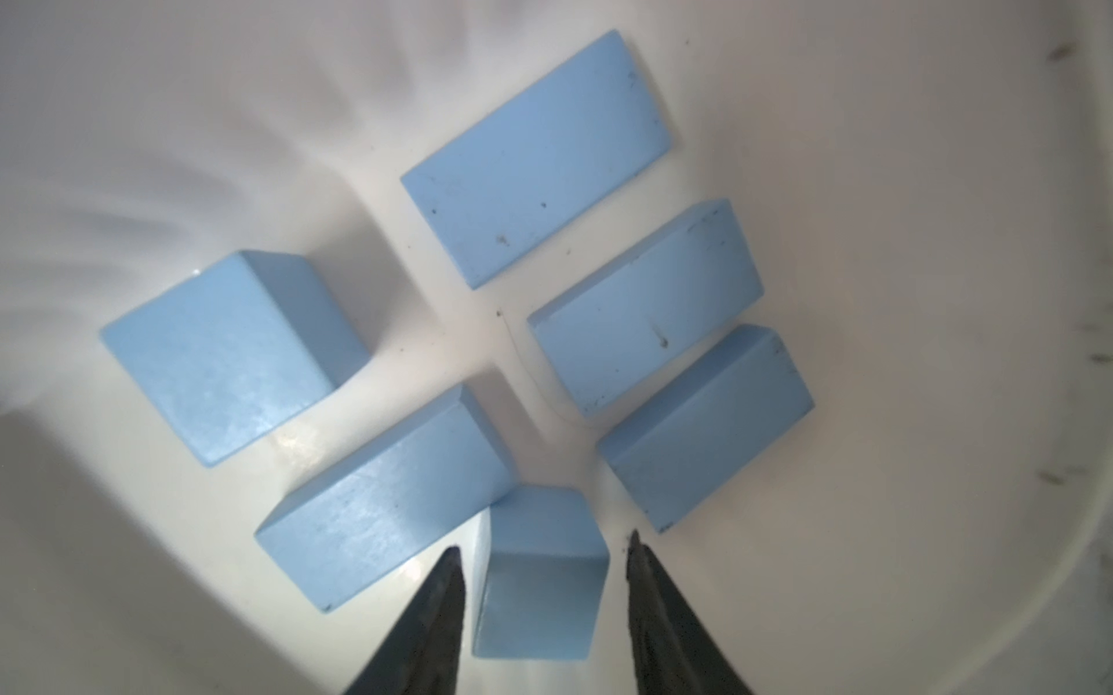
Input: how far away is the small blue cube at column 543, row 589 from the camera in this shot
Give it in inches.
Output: That's 3.5 inches.
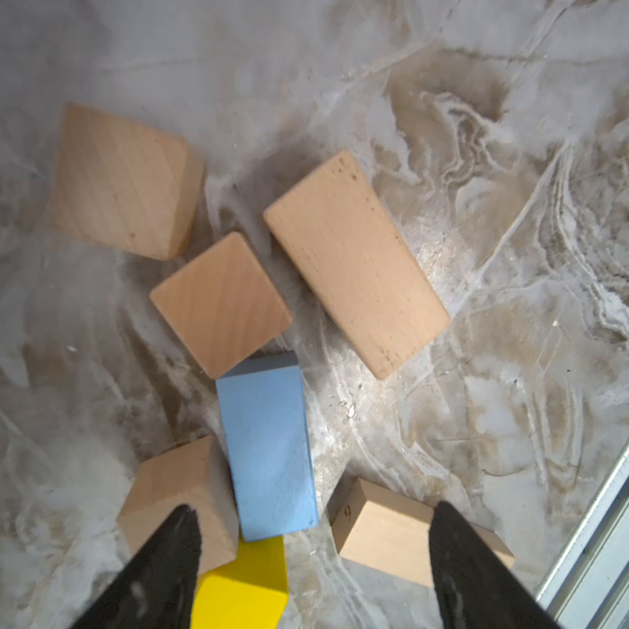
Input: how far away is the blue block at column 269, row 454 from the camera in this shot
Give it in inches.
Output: That's 5.1 inches.
